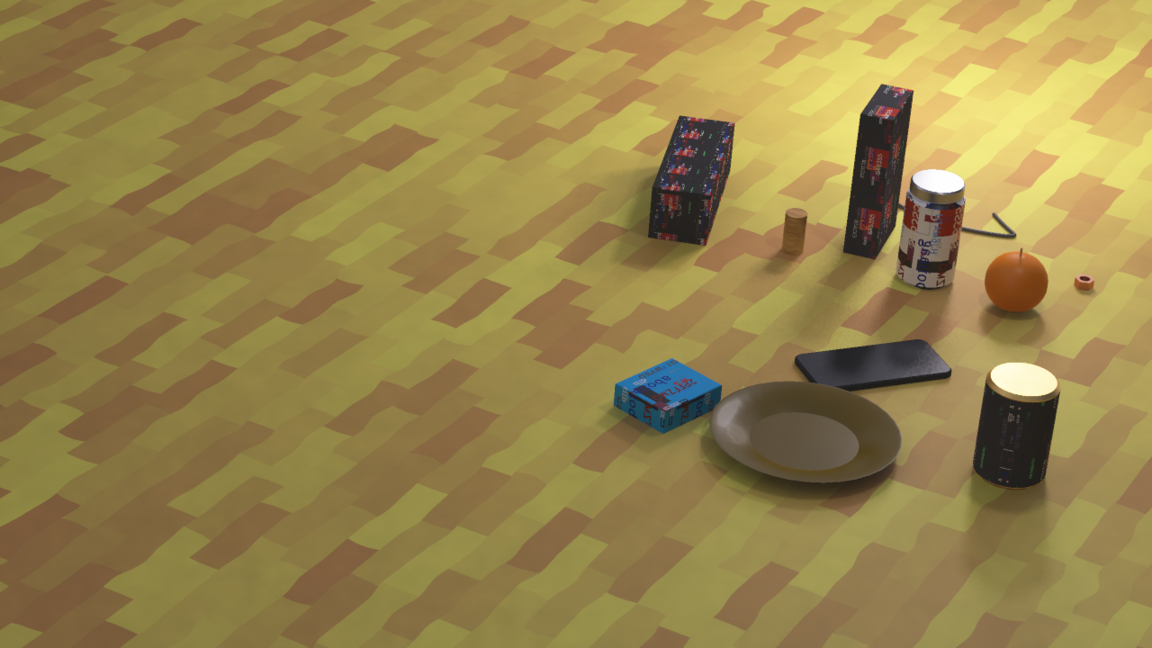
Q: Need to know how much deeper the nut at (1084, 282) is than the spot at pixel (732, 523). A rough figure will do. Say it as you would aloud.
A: forty-seven centimetres
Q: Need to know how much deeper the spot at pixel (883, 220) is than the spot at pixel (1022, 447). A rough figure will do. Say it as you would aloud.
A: forty-four centimetres
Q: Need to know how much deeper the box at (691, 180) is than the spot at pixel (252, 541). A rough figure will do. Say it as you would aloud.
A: fifty-nine centimetres
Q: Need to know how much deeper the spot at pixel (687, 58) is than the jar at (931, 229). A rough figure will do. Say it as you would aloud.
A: fifty-eight centimetres
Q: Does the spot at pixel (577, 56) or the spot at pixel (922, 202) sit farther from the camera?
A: the spot at pixel (577, 56)
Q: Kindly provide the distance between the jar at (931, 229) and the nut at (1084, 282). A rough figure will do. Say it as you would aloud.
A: twenty centimetres
